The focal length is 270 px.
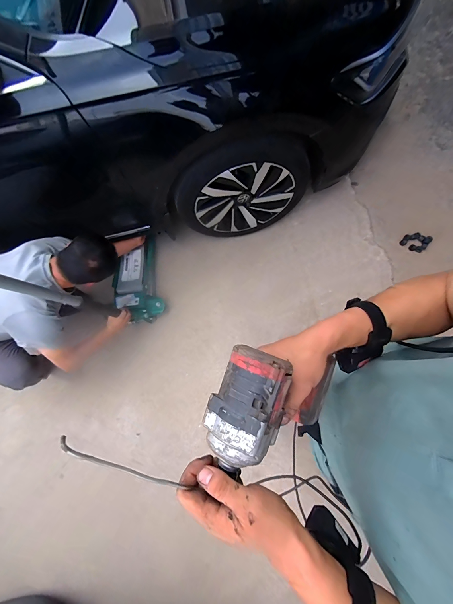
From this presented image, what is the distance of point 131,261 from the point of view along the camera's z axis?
1.468 m

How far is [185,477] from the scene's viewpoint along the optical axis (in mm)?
288

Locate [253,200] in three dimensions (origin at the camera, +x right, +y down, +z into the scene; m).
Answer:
(0.133, -0.496, 1.336)

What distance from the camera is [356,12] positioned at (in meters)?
0.855

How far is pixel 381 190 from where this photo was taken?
1.469 meters

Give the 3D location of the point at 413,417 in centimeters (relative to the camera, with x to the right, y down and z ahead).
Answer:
(19.8, 12.2, 28.9)

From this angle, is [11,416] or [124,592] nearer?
[124,592]

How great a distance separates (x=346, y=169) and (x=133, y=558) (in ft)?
6.680

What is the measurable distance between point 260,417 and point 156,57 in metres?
1.003

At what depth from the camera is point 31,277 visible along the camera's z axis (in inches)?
36.39

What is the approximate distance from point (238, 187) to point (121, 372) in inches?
42.02

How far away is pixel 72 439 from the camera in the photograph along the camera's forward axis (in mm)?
1317

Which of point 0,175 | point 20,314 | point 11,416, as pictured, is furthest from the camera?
point 11,416

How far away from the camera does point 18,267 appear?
953 millimetres

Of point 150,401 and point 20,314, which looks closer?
point 20,314

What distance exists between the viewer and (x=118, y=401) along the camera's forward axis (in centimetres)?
137.9

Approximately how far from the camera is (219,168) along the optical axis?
108.5 cm

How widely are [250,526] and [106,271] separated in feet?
3.150

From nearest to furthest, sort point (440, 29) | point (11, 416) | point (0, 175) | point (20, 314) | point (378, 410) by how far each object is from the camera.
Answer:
point (378, 410) → point (20, 314) → point (0, 175) → point (11, 416) → point (440, 29)

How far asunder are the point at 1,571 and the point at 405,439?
1.730 meters

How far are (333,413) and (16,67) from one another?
3.708 ft

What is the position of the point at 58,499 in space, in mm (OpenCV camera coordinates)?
(-769, 905, 1252)

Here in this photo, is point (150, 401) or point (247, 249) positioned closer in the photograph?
point (150, 401)
